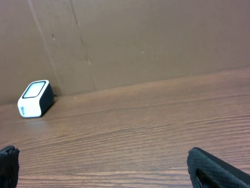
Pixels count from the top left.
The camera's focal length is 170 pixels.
### the depth at the brown cardboard wall @ (150, 41) (metres)? Round it. Answer in a sentence.
It's about 0.57 metres away.

### From this vantage point, how far off is pixel (136, 177) (metres)? Round it. Tell me briefly.
0.29 metres, roughly.

### From where this photo was taken, how far away is pixel (167, 131) (metres)? Round it. Answer in a sentence.
It's about 0.38 metres away.

### Which has more distance from the camera: pixel (19, 144) or pixel (128, 23)? Tell me briefly.
Pixel (128, 23).

### Give an estimate of the distance between pixel (136, 177) and the brown cardboard wall @ (150, 41). Report lengths in metres. Round it. Tell me briefly.
Approximately 0.43 metres.

### Is pixel (83, 11) nearer the camera than pixel (30, 160), or is it the reverse? Answer in a sentence.
Pixel (30, 160) sits closer.

